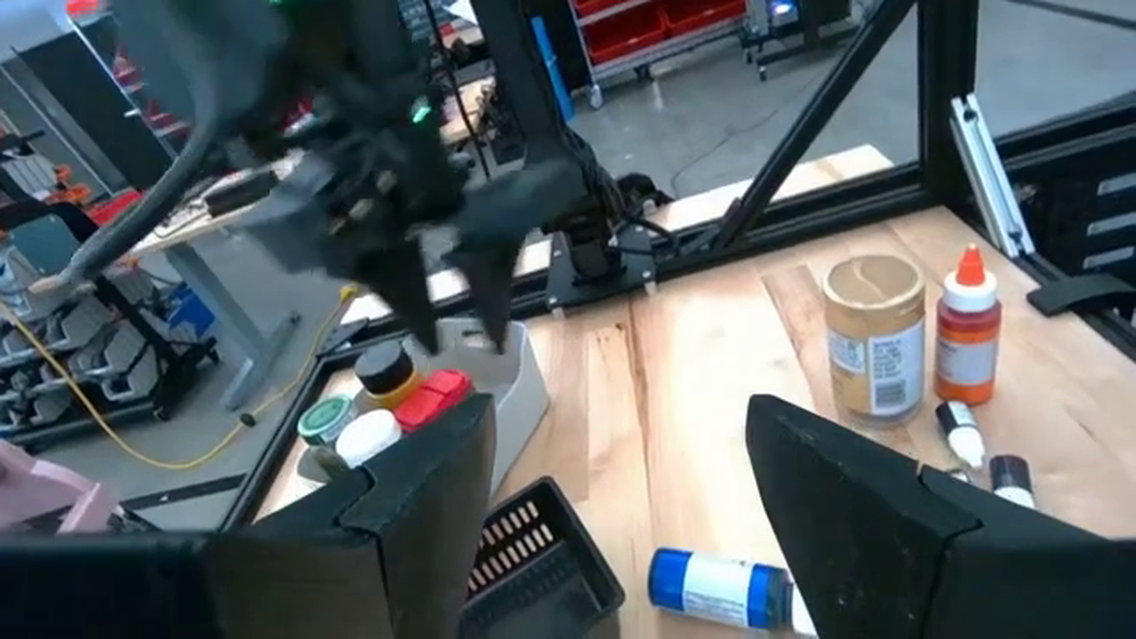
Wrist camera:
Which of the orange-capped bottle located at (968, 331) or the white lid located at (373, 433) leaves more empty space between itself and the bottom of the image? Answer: the orange-capped bottle
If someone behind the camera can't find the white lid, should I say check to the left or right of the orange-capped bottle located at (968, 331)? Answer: left
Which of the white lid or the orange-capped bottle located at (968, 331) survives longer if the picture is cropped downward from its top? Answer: the white lid
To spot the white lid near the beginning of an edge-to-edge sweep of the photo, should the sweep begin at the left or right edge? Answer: left
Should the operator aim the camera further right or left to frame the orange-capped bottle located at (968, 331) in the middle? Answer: right
